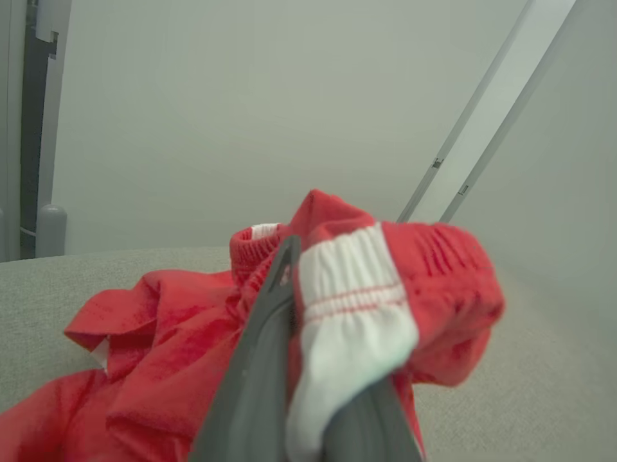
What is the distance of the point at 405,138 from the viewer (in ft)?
3.08

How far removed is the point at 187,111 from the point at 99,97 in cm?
12.9

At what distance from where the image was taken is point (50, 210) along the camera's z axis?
0.49 m

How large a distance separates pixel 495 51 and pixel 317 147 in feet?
2.28

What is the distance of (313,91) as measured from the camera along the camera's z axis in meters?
0.66

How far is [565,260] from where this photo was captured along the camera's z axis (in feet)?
2.48

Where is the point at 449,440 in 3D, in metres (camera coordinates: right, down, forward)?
(0.113, 0.168, 0.247)

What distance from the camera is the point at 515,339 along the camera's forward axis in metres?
0.42

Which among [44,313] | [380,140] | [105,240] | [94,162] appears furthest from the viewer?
[380,140]

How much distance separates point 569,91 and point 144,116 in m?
0.95

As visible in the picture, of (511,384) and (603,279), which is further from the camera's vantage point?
(603,279)

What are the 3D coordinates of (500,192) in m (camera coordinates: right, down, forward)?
(0.556, -0.111, 0.899)

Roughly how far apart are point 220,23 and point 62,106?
261 millimetres

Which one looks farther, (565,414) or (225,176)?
(225,176)

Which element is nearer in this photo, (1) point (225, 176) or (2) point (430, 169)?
(1) point (225, 176)

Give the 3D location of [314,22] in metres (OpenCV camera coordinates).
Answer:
(0.011, -0.386, 0.569)

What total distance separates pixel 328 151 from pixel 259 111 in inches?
9.07

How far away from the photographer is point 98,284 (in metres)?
0.28

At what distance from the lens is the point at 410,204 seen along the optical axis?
1.19m

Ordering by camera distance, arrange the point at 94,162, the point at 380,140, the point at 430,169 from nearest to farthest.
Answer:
1. the point at 94,162
2. the point at 380,140
3. the point at 430,169

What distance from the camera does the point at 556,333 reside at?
1.599 ft

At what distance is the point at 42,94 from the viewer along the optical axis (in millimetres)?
406

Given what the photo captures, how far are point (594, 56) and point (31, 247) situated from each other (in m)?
1.23
